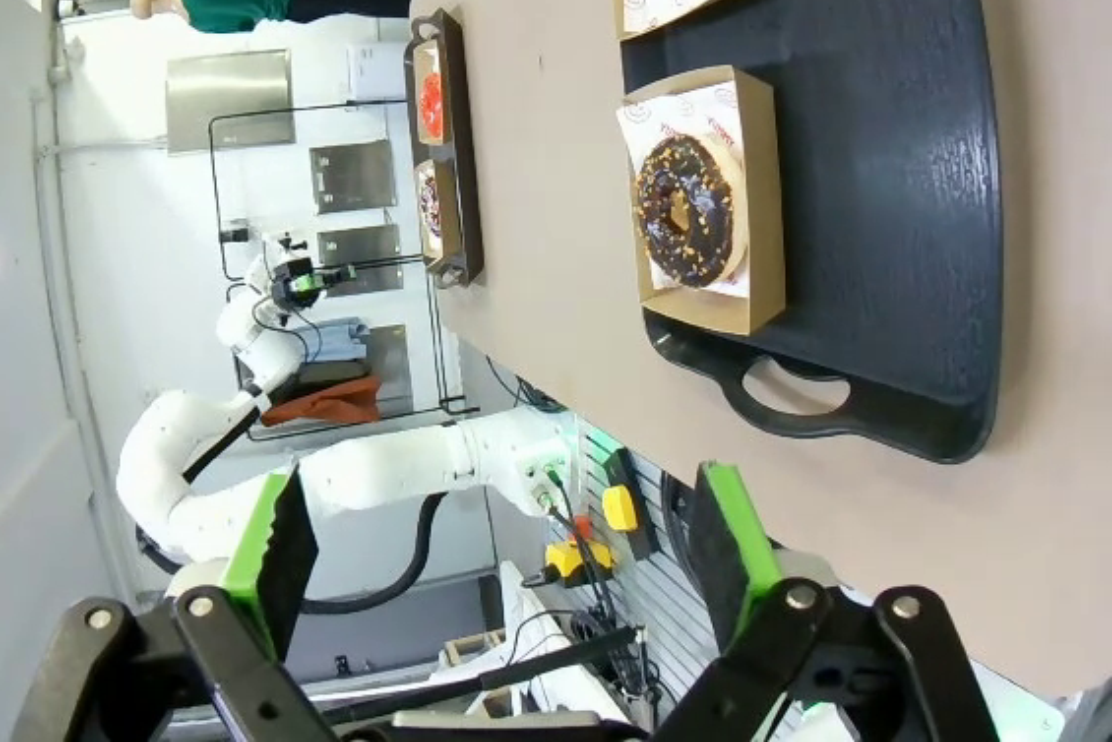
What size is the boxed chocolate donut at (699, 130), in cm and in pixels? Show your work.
Physical size ≈ 14.8 cm
Edges: (691, 72), (721, 330)
Size in the image = √((721 - 691)² + (330 - 72)²) = 260 px
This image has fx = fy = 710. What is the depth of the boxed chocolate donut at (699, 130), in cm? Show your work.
Distance from the camera = focal length · physical size / size in the image = 710 · 14.8 / 260 = 40.4 cm
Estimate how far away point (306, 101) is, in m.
4.15
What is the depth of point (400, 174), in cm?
432.5
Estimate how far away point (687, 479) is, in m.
0.51
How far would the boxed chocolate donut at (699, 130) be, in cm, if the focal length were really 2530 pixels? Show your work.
Distance from the camera = focal length · physical size / size in the image = 2530 · 14.8 / 260 = 144.0 cm
